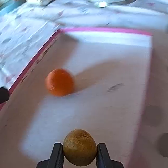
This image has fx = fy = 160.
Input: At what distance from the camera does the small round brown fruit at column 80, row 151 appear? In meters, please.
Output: The small round brown fruit at column 80, row 151 lies at roughly 0.11 m from the camera.
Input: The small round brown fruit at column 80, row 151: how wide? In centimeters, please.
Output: The true width of the small round brown fruit at column 80, row 151 is 2 cm.
